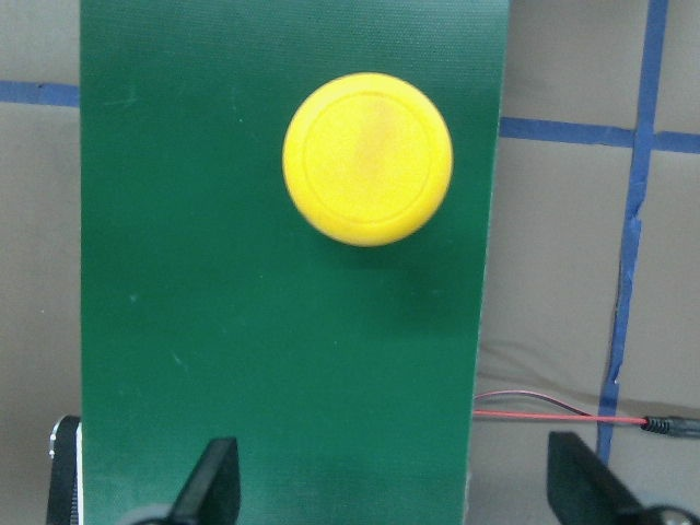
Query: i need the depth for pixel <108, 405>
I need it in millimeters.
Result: Around 189mm.
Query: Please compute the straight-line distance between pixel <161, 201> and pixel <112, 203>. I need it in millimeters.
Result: About 17mm, straight-line.
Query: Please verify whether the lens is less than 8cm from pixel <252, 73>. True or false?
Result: False
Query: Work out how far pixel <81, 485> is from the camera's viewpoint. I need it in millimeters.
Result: Roughly 194mm from the viewpoint.
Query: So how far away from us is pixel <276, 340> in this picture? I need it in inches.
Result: It's about 7.5in away.
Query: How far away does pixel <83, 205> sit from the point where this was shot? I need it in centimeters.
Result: The depth is 17.8cm.
